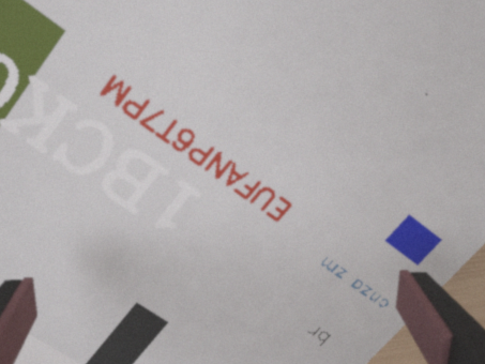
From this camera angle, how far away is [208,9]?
0.410 feet

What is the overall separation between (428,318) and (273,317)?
58 millimetres

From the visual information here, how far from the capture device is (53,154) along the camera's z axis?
13.4 centimetres

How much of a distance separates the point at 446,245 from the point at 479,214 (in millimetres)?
12

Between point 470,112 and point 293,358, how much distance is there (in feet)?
0.267

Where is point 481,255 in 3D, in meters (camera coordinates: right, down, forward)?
(0.079, 0.024, 0.189)

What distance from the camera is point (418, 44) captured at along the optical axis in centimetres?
13.1

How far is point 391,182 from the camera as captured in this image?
0.143 m

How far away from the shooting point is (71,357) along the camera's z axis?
0.154 m

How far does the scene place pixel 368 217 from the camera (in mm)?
146

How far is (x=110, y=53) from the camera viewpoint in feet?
0.416

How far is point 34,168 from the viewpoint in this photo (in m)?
0.135

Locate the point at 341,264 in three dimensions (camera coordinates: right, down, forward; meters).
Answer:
(0.026, 0.022, 0.150)

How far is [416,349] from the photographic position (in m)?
0.201

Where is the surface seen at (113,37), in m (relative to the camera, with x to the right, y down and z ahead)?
(-0.029, -0.033, 0.126)
